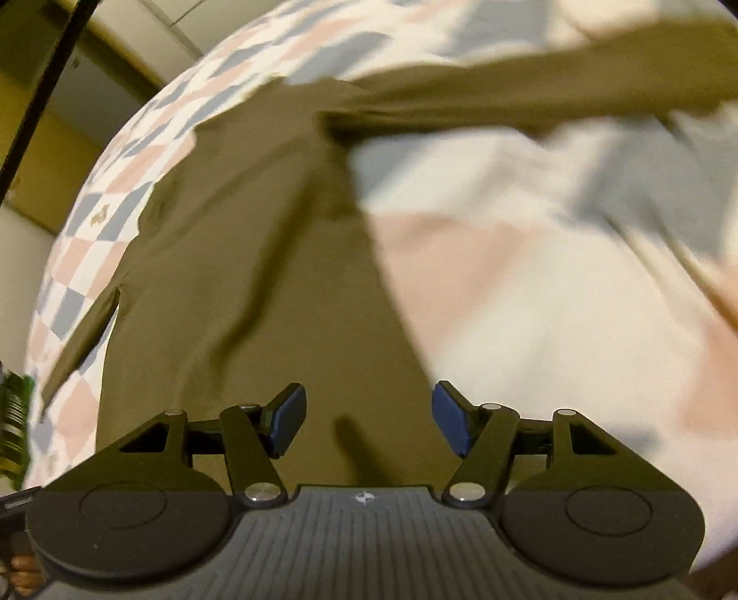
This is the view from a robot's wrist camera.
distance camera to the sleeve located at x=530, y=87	20.8 cm
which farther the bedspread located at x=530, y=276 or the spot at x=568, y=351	The bedspread located at x=530, y=276
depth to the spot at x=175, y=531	4.1 cm
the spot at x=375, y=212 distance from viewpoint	24.4 cm
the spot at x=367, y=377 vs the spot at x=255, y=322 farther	The spot at x=255, y=322
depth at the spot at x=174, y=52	132.1 cm
